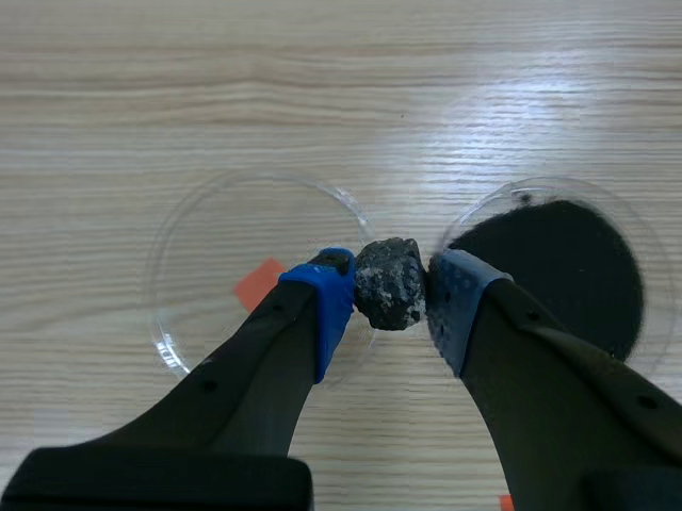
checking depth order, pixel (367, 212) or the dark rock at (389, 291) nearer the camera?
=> The dark rock at (389, 291)
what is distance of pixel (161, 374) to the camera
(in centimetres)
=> 16.7 centimetres
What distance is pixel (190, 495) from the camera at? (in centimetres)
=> 4.8 centimetres
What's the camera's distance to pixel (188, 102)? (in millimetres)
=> 176 millimetres
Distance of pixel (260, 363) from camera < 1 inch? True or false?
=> False
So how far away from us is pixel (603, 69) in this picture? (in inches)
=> 7.0 inches
